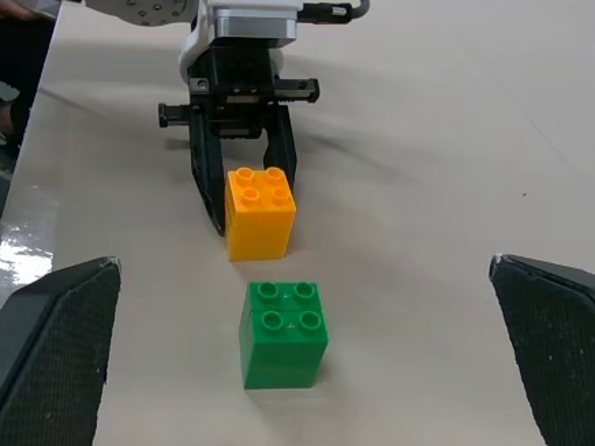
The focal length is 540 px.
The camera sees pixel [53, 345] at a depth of 7cm.
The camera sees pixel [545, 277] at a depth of 9cm.
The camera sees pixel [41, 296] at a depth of 7cm.
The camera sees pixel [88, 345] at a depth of 8cm.
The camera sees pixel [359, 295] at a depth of 28cm.
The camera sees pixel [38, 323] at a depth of 7cm.
